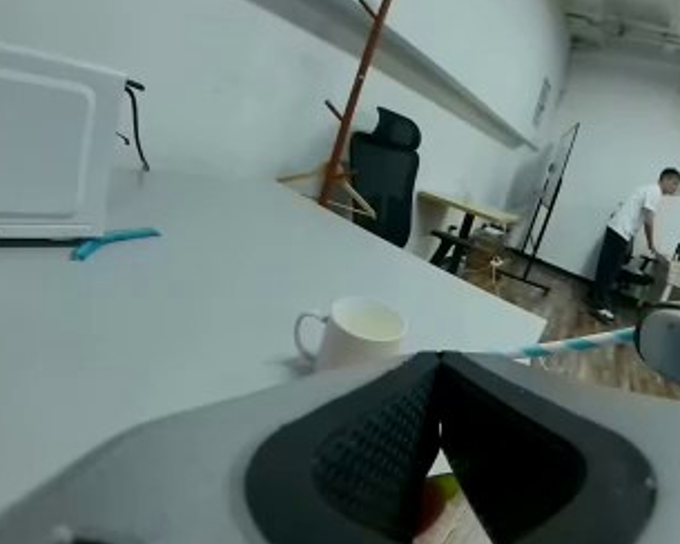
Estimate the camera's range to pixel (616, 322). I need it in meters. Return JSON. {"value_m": 2.53}
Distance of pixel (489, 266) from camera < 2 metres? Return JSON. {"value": false}
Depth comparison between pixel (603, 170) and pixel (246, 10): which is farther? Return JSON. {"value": "pixel (603, 170)"}
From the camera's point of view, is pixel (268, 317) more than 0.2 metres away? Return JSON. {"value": true}
